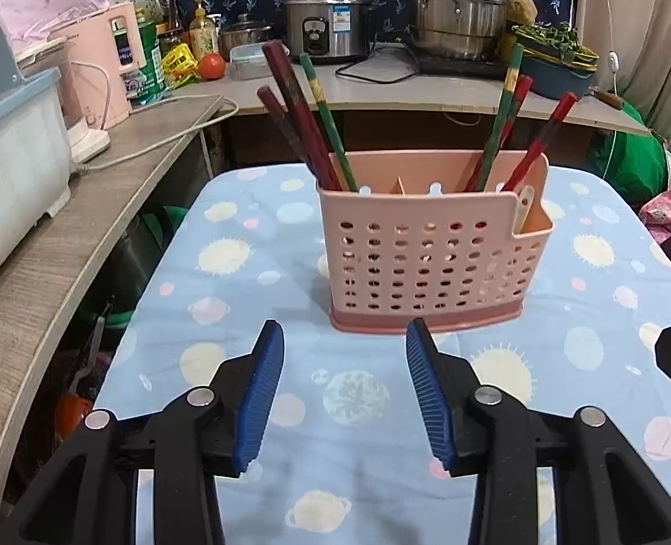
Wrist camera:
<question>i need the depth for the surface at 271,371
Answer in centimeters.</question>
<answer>Approximately 10.8 cm</answer>
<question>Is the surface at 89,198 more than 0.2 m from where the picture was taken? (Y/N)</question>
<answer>Y</answer>
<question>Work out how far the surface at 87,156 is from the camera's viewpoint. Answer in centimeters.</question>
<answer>Approximately 46.9 cm</answer>
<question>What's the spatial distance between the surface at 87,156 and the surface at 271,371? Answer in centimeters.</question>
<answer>Approximately 57.0 cm</answer>
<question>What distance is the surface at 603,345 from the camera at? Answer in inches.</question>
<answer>Approximately 11.0 in</answer>
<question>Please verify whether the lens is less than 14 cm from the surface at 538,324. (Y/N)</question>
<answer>N</answer>
